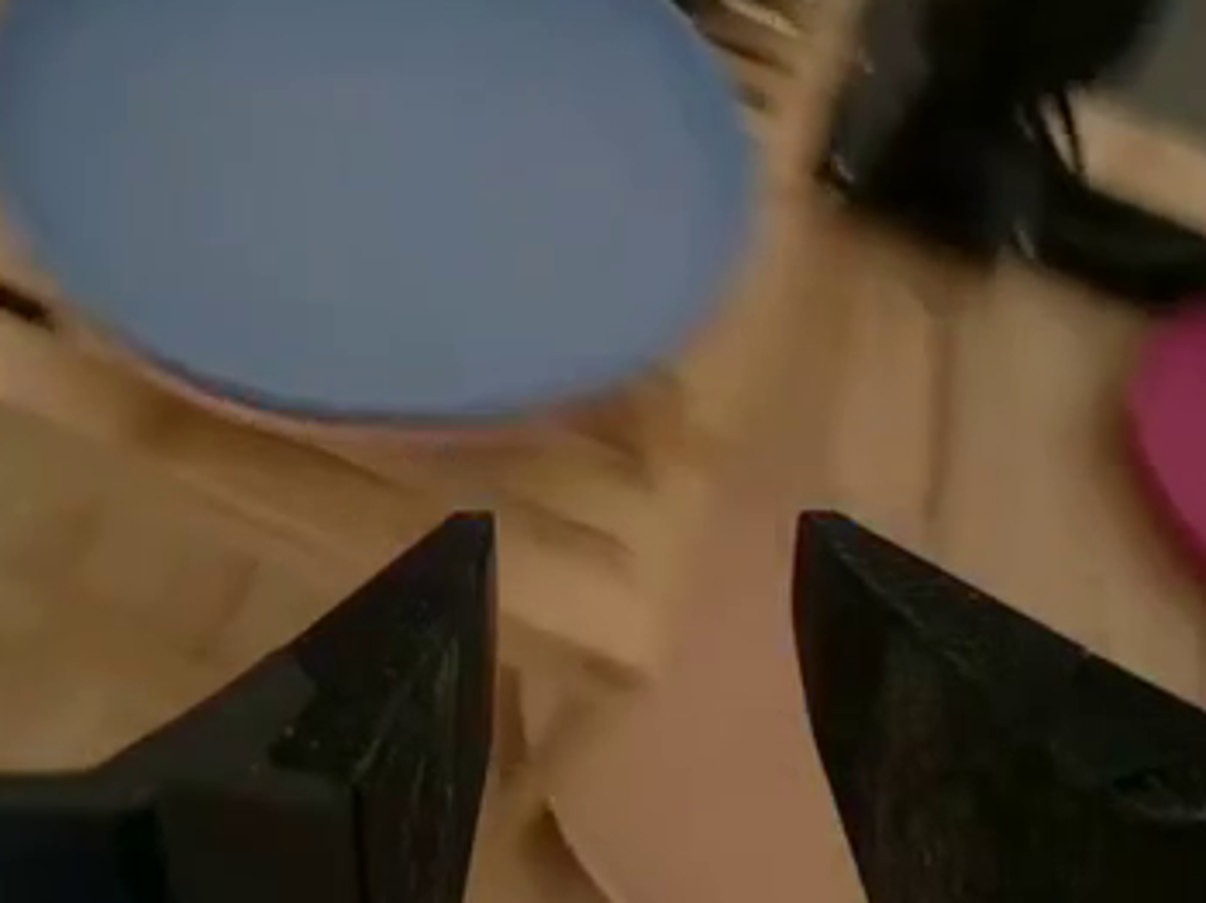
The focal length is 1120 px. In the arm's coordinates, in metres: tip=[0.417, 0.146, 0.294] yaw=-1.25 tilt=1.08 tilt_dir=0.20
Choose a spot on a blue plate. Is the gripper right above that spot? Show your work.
Blue plate: at (366, 139)
Going straight down, the gripper lands: below the picture
Gap right in the picture ≈ -0.043 m
Gap up in the picture ≈ 0.186 m
Picture right, in the arm's axes = (cos(yaw), sin(yaw)) = (cos(-1.25), sin(-1.25)) = (0.315, -0.949)
Picture up, in the arm's axes = (-sin(yaw), cos(yaw)) = (0.949, 0.315)
Move = gap right * picture right + gap up * picture up = -0.043 * (0.315, -0.949) + 0.186 * (0.949, 0.315) = (0.163, 0.099) m
Target = tip + move = (0.417, 0.146) + (0.163, 0.099) = (0.580, 0.245) m
Length of the move = sqrt(0.163^2 + 0.099^2) = 0.191 m
Lined up (within 0.02 m)? 0.191 >= 0.02, so no
